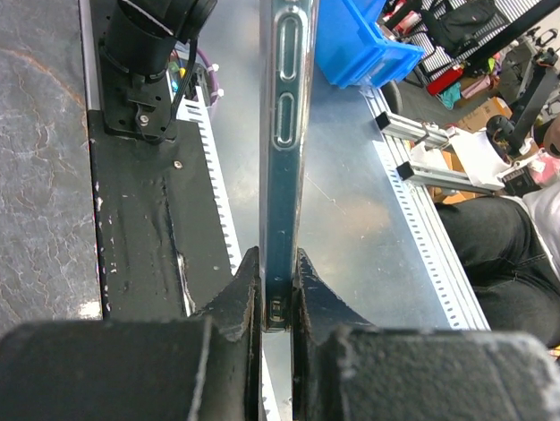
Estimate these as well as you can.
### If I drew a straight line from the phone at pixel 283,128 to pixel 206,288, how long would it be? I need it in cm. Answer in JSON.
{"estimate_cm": 25.7}

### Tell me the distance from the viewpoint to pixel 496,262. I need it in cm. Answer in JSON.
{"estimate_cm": 79.7}

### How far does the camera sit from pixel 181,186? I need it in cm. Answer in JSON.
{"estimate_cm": 34.7}

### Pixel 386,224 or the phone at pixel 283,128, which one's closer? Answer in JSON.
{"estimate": "phone at pixel 283,128"}

